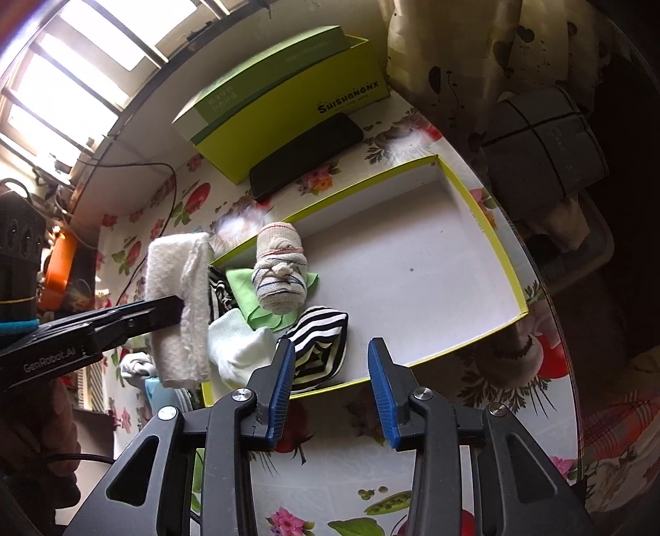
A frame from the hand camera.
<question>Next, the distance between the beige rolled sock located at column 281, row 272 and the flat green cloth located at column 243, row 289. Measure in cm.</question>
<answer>6.8</answer>
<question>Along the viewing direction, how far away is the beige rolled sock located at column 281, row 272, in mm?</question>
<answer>197</answer>
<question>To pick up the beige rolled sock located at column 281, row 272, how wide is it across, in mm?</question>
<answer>46</answer>
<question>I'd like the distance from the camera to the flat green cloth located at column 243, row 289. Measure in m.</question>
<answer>0.244</answer>
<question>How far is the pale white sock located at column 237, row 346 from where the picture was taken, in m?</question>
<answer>0.202</answer>
